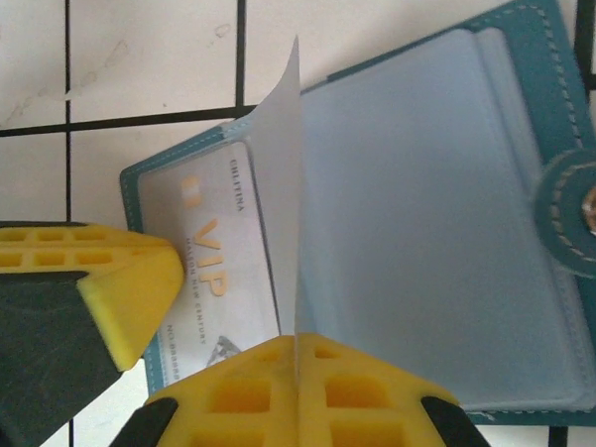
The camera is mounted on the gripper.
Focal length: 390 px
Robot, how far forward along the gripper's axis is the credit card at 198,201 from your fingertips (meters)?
0.068 meters from the fingertips.

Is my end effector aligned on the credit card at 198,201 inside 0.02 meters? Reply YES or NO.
NO.

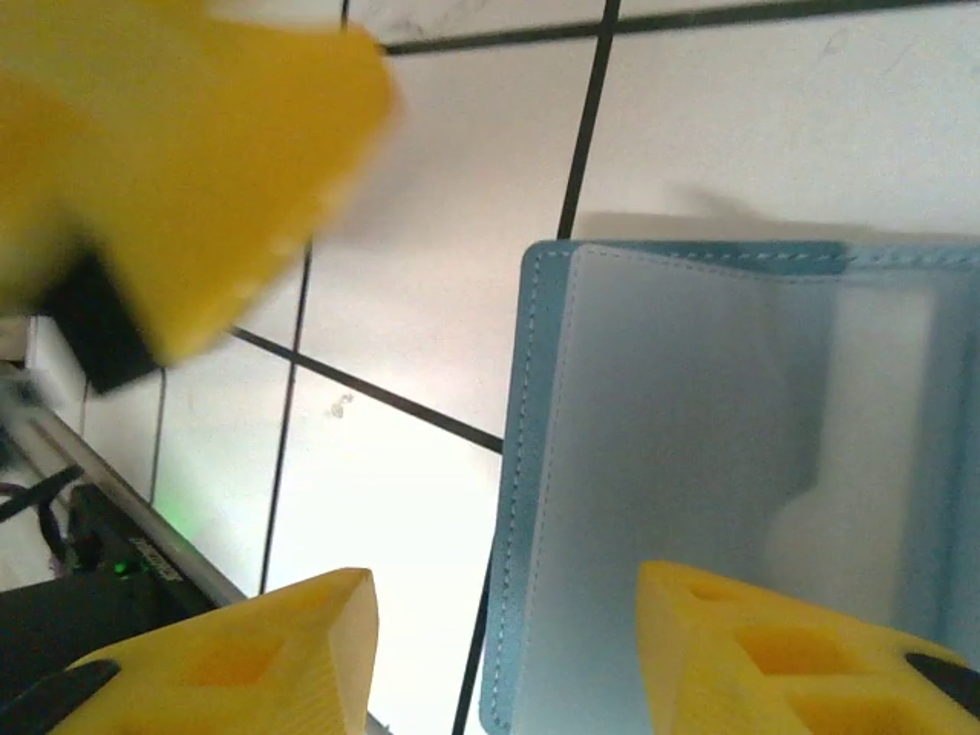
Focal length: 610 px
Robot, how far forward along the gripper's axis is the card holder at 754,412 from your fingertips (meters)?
0.030 meters from the fingertips.

